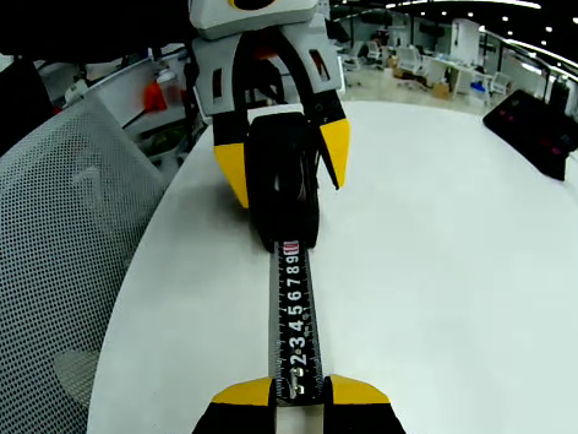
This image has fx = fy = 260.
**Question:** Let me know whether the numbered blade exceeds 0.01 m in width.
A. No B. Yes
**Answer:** B

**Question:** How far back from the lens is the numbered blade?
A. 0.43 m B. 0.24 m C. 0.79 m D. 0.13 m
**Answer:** D

